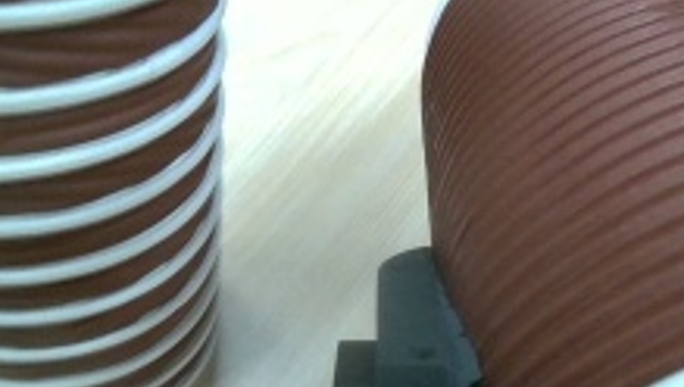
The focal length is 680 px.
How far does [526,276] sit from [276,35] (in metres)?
0.299

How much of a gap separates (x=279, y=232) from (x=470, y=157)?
16.8cm

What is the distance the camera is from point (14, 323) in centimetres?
15.0

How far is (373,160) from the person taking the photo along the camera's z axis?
11.78 inches

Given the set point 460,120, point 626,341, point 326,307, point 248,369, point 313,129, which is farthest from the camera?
point 313,129

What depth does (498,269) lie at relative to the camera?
83 mm

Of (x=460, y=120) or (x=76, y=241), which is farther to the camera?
(x=76, y=241)

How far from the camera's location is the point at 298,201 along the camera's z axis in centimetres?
27.4

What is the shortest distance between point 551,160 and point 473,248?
0.051ft

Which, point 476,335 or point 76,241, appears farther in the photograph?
point 76,241

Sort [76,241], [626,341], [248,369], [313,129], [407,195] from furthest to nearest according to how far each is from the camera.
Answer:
[313,129] → [407,195] → [248,369] → [76,241] → [626,341]

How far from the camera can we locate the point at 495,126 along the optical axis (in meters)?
0.097

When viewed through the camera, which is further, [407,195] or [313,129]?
[313,129]

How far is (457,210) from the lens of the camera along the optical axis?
0.097 meters

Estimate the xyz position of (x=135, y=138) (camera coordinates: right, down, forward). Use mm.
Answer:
(-38, -10, 132)

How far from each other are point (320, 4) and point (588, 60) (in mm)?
312

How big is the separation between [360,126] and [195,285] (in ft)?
0.502

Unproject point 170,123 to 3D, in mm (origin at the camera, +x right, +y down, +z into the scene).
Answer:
(-33, -13, 138)

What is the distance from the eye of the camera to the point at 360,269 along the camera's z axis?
25.3 centimetres

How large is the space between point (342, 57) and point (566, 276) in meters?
0.292

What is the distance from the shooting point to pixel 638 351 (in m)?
0.063

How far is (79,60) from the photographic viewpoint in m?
0.116

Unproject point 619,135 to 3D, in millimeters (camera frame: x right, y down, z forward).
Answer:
(33, -7, 79)
